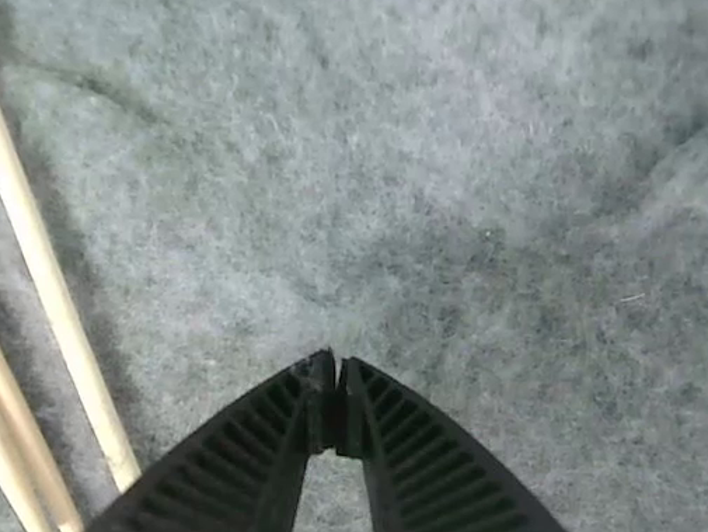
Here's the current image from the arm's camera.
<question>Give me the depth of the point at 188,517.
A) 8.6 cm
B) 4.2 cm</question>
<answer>A</answer>
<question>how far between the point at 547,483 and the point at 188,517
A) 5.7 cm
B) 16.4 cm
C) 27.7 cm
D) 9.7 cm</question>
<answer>D</answer>
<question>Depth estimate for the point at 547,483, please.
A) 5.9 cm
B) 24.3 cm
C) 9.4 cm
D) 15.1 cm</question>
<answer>D</answer>
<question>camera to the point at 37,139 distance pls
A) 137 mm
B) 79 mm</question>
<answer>A</answer>
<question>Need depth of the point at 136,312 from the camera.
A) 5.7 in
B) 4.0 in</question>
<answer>A</answer>
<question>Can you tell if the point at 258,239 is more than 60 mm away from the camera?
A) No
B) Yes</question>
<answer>B</answer>
